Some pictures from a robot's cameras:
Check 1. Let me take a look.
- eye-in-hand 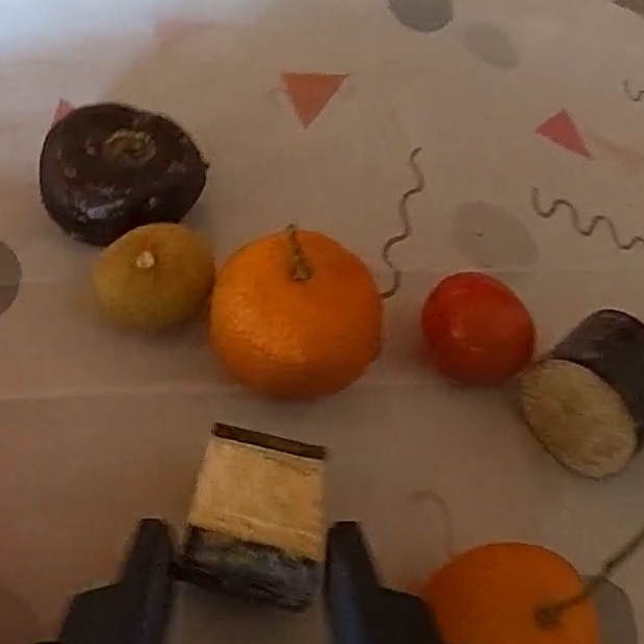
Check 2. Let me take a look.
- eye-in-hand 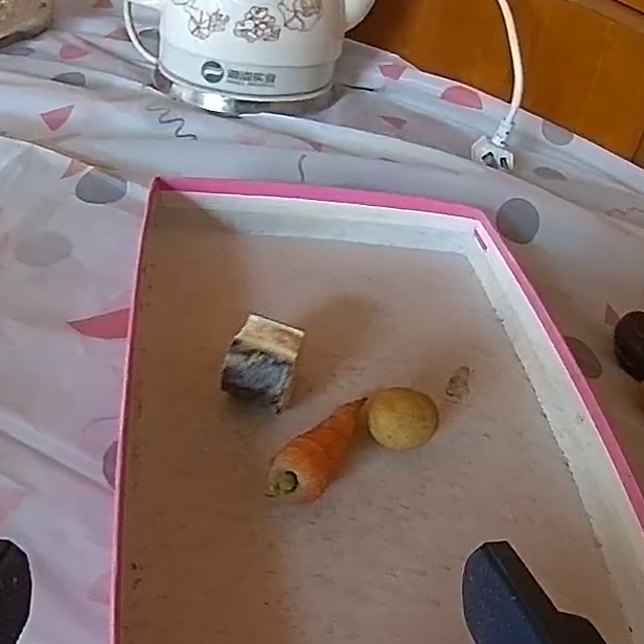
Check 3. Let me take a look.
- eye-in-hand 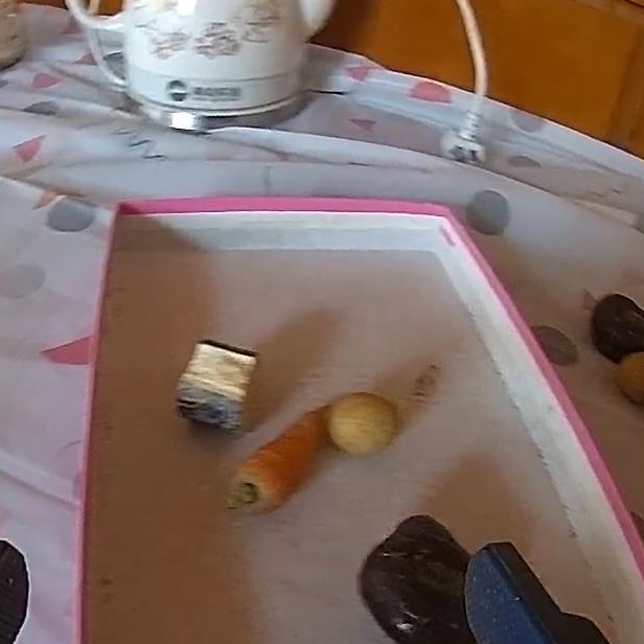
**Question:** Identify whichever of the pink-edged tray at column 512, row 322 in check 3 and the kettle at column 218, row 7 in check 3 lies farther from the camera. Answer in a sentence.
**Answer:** Comparing the pink-edged tray at column 512, row 322 in check 3 with the kettle at column 218, row 7 in check 3, the object at greater depth is the kettle.

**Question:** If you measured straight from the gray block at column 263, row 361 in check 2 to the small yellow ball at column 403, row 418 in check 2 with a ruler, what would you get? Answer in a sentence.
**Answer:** The 3D distance between the gray block at column 263, row 361 in check 2 and the small yellow ball at column 403, row 418 in check 2 comes to 56 millimetres.

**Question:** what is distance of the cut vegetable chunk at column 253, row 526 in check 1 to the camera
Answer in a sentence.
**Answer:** The cut vegetable chunk at column 253, row 526 in check 1 sits 112 millimetres from the camera.

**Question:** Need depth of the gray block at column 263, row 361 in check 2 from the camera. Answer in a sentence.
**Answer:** The gray block at column 263, row 361 in check 2 lies at roughly 233 millimetres from the camera.

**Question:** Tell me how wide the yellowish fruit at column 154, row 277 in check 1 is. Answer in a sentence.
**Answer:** In reality, the yellowish fruit at column 154, row 277 in check 1 is 29 millimetres wide.

